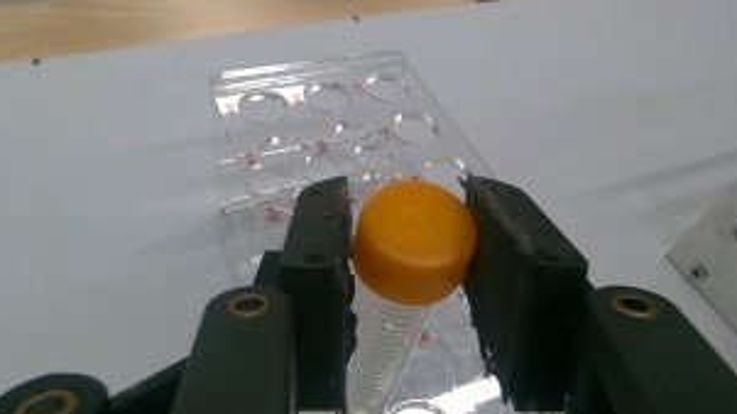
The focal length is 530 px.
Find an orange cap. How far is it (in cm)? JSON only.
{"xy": [415, 229], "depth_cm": 8.1}
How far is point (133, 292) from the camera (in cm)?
21.0
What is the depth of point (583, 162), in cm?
29.5
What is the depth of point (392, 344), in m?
0.098
